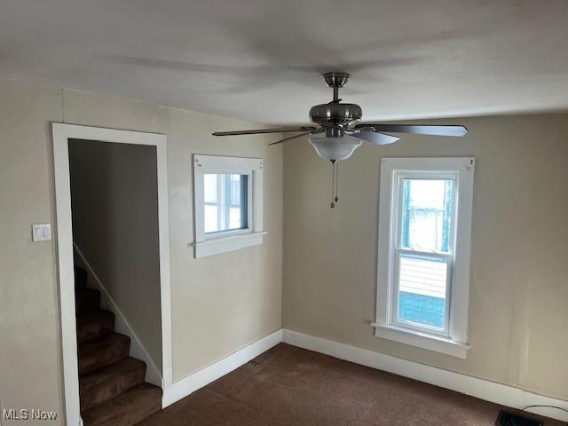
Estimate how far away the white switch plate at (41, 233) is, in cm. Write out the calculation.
Edge pixels: (31, 232), (51, 232)
Physical span ≈ 12.0 cm
Apparent span = 51 - 31 = 20 px
Focal length ≈ 410 px
Distance = focal length × physical span / apparent span = 410 × 12.0 / 20 = 246.0 cm
